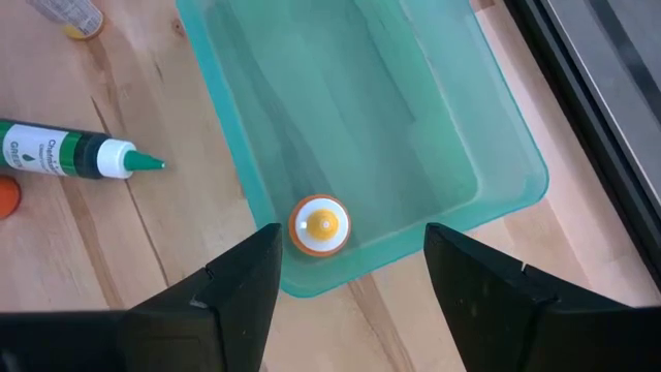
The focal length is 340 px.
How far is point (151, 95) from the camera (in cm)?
26.6
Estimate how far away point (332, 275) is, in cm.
25.9
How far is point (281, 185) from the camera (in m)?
0.265
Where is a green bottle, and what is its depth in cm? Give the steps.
Position in the image: (42, 149)
Edge pixels: (77, 176), (84, 131)
Apparent span = √((84 − 77)² + (176 − 131)²) = 46 px
Actual span ≈ 3.1 cm
Distance = focal length × actual span ÷ apparent span = 340 × 3.1 ÷ 46 = 22.9 cm
